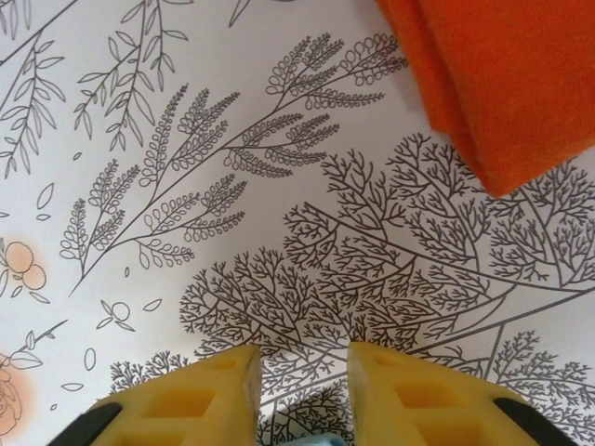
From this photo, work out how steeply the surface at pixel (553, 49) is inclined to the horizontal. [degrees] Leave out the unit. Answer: 14
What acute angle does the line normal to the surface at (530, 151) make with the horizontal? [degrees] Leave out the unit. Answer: 57
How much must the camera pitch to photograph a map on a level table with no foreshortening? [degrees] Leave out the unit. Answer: 14
